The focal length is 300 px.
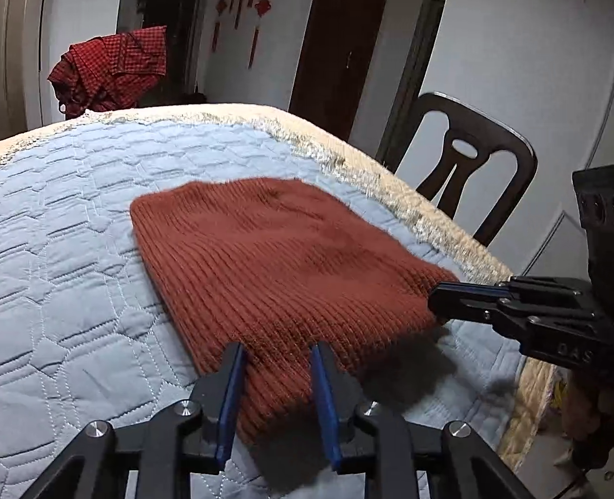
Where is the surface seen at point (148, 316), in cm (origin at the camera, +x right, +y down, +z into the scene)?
(-9.3, 3.9, 15.6)

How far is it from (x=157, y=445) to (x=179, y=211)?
17.6 centimetres

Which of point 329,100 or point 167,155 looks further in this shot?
point 329,100

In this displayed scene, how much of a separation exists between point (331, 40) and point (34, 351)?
2688 mm

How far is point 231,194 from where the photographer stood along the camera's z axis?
0.766 ft

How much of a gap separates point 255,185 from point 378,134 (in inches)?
110.91

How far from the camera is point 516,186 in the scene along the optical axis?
0.526m

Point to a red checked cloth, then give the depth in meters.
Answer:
[109,68], 0.726 meters

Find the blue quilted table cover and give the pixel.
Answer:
(27, 278)

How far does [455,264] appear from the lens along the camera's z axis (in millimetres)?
290

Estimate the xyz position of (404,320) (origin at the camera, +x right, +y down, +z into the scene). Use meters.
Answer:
(0.053, 0.038, 0.153)

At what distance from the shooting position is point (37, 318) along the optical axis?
127 mm

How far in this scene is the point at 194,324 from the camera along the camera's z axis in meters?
0.127

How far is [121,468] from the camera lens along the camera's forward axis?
5.2 cm

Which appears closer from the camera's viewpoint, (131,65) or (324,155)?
(324,155)

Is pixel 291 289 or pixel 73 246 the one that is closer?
pixel 291 289

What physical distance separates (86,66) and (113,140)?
0.736 metres

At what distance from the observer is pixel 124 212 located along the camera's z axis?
22.8 cm

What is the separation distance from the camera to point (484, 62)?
0.970m

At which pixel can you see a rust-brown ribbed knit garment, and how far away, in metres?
(280,272), 0.159 metres
